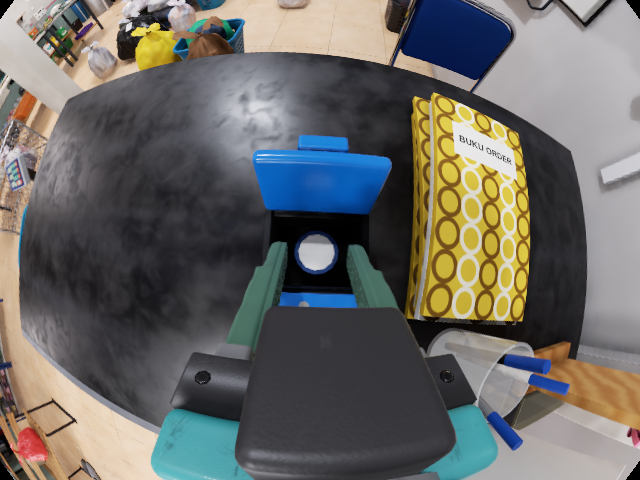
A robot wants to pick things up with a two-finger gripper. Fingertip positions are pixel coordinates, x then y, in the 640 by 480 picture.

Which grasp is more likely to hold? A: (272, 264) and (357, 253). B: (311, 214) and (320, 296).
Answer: A

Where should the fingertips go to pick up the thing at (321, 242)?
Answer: [[285, 244], [344, 265]]

